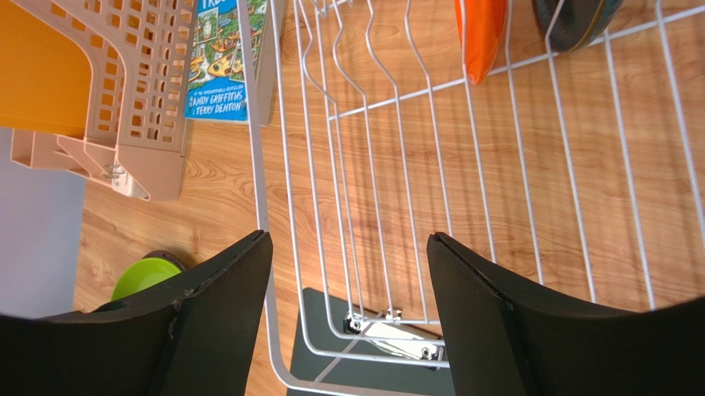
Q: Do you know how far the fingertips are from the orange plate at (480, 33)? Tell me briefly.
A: Around 0.157 meters to the orange plate at (480, 33).
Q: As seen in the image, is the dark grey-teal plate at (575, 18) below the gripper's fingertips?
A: No.
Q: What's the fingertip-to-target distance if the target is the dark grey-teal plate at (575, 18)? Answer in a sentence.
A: It's 0.190 meters.
